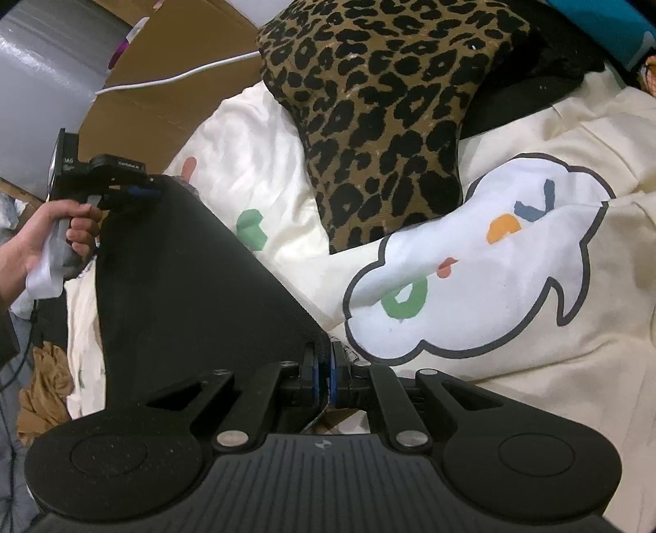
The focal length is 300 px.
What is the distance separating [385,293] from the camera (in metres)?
0.17

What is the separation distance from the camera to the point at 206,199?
0.35 meters

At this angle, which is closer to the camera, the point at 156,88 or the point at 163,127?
the point at 156,88

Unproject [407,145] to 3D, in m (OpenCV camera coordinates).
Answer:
(0.050, -0.080, 0.167)

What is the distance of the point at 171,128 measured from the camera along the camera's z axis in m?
0.49

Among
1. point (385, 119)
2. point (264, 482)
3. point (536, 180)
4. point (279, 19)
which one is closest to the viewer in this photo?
point (264, 482)

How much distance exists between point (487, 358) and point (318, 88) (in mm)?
215

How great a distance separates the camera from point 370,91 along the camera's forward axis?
179mm

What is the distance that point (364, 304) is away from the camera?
0.18 metres

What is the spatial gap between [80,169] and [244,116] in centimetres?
22.4

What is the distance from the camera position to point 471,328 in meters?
0.13

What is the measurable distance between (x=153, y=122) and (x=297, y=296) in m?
0.51

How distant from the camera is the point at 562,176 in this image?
0.13 meters

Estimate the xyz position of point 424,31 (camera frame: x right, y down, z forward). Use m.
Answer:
(0.074, -0.184, 0.162)

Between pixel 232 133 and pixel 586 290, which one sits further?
pixel 232 133

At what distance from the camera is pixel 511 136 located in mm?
153

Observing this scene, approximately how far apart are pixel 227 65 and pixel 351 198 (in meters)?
0.37

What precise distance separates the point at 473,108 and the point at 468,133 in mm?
19

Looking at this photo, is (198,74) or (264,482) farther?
(198,74)

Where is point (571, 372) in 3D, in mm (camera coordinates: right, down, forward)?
(117, 45, 104)

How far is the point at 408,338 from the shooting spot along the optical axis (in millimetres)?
150

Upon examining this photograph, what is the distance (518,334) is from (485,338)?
17 mm

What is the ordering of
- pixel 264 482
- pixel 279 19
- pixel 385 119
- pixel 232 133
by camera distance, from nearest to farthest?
pixel 264 482
pixel 385 119
pixel 279 19
pixel 232 133
